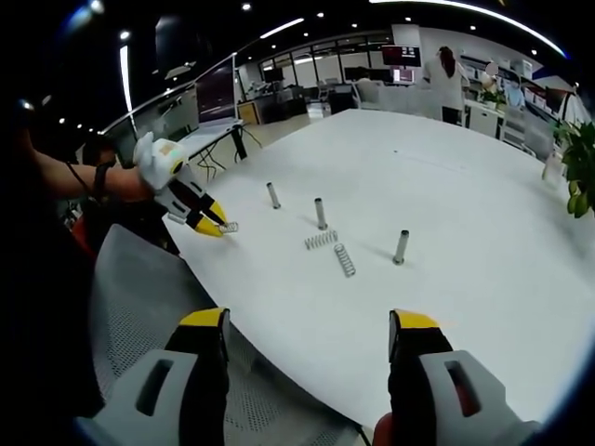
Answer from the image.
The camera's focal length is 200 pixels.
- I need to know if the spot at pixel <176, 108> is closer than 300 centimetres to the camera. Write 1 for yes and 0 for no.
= 0
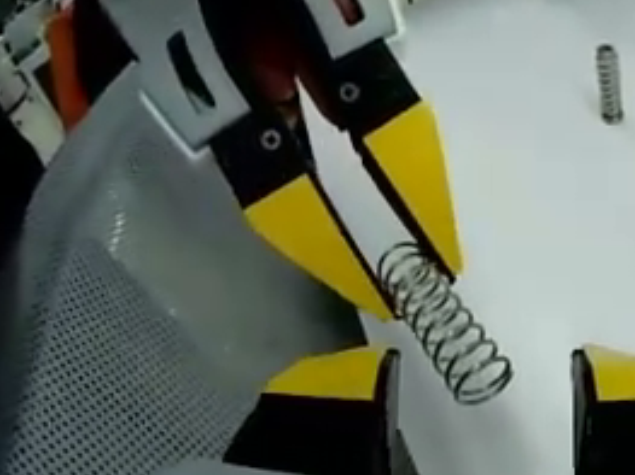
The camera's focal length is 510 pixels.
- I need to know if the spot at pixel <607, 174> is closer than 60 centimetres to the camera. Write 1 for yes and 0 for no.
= 1
